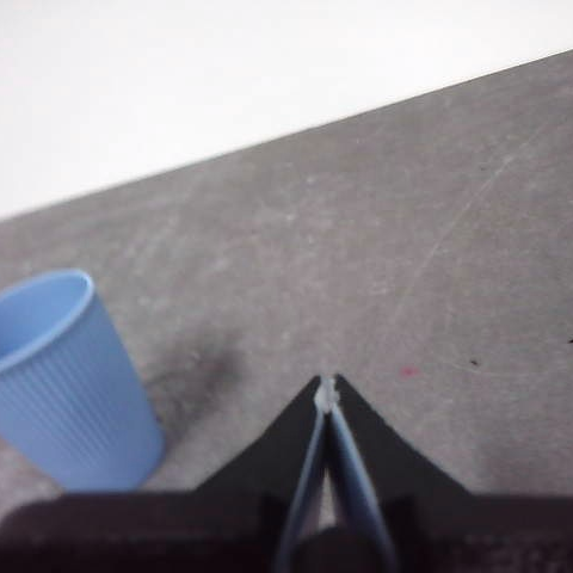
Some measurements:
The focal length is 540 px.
How far to the left or right of where the gripper is pointing is the cup @ 50,382? Reply in plain English.
Probably 12.5 centimetres to the left.
Report the distance the cup @ 50,382 lies ahead of the fingertips along the gripper's heading. Reply in plain English.
It's 9.7 centimetres.
